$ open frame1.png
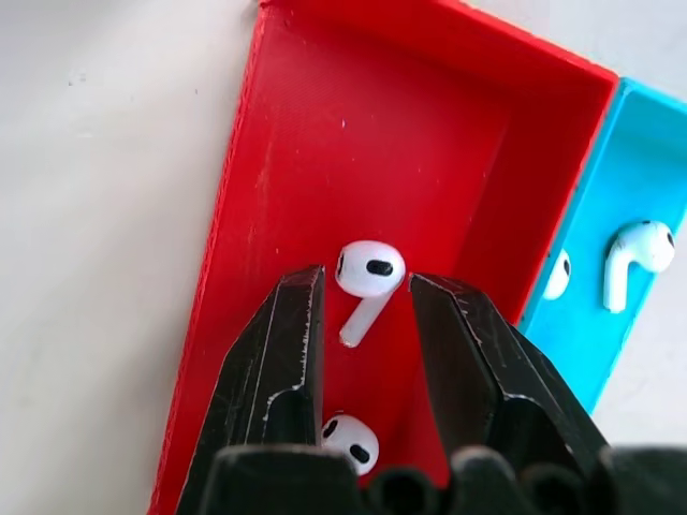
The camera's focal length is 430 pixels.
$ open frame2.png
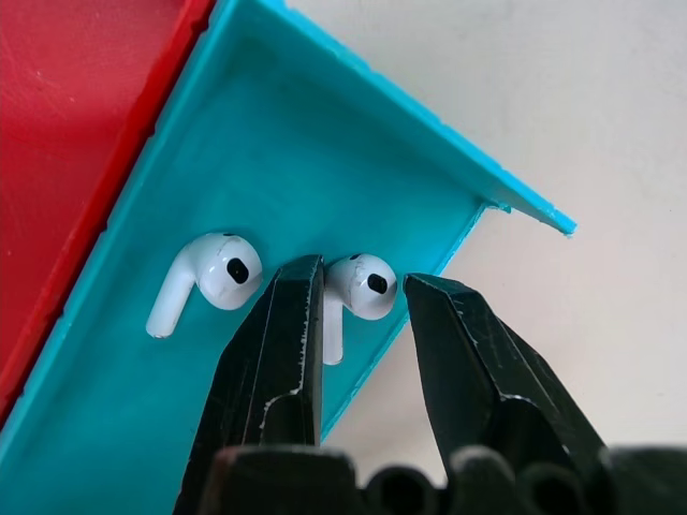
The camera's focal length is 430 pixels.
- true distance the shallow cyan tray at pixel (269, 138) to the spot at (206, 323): 46 millimeters.
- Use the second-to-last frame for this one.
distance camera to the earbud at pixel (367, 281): 110 millimeters.
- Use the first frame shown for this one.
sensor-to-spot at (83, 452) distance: 117 millimeters.
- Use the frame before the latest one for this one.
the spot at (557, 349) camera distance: 141 millimeters.
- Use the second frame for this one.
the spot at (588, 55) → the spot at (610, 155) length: 27 millimeters.
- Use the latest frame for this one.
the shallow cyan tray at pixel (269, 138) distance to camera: 93 millimeters.
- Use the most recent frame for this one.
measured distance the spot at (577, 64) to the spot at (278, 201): 80 millimeters.
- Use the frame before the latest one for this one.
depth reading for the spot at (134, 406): 116 millimeters.
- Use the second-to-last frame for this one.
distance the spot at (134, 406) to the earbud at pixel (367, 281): 73 millimeters.
